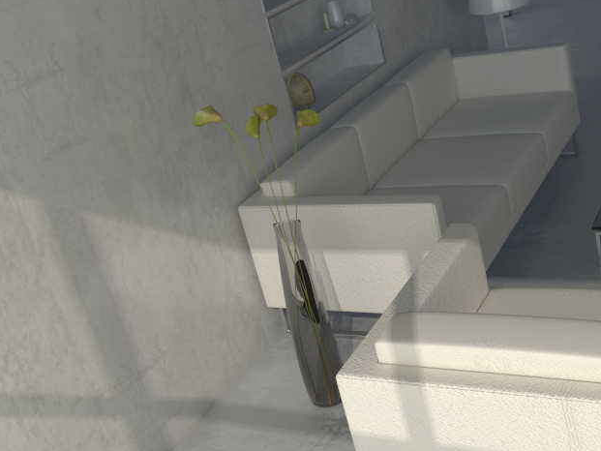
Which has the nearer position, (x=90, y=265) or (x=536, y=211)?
(x=90, y=265)

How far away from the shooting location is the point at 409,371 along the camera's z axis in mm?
1955

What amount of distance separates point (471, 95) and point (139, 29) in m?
2.20

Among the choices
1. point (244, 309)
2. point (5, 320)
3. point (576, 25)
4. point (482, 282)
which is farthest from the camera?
point (576, 25)

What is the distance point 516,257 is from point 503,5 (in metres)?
1.71

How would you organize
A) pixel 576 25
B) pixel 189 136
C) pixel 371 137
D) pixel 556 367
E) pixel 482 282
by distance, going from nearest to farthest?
pixel 556 367, pixel 482 282, pixel 189 136, pixel 371 137, pixel 576 25

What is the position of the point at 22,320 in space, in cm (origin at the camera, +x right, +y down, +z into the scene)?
(-77, 26, 244)

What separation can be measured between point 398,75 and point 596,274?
1443 mm

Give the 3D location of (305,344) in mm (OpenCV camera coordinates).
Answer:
(17, 388, 2837)

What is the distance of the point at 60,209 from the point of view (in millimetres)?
2550

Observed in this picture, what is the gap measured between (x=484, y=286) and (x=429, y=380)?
0.77m

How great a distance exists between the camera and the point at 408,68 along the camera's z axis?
422 centimetres

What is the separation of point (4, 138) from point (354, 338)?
5.01ft

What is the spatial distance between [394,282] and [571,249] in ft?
3.06

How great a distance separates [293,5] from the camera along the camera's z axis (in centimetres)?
359

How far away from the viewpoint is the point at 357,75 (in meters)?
4.19

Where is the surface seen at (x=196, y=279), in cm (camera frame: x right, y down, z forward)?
(-37, 19, 307)

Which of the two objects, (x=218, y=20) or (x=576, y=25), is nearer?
(x=218, y=20)

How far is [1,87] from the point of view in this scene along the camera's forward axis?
7.78ft

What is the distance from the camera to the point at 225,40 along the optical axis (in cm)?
320

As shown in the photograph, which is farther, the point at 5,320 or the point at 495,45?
the point at 495,45

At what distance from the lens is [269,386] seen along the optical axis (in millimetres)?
3153

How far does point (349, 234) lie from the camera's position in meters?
3.01
